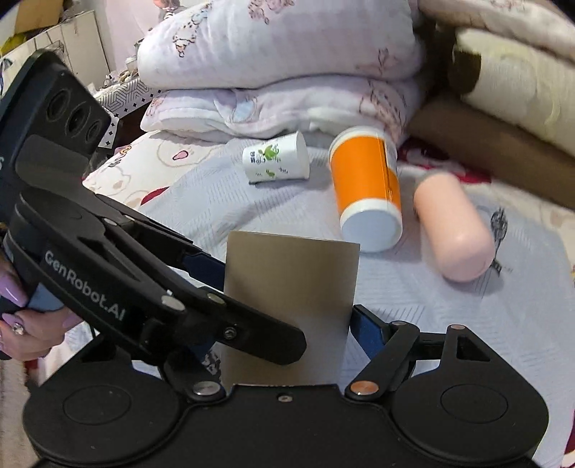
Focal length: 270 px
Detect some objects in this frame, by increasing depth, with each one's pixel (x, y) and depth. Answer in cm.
pink bottle: [463, 246], 18.8 cm
orange paper cup: [363, 160], 25.8 cm
white paper cup: [286, 157], 32.0 cm
folded white quilt: [243, 44], 33.2 cm
folded white quilt: [330, 104], 34.4 cm
white paper cup: [131, 63], 111.2 cm

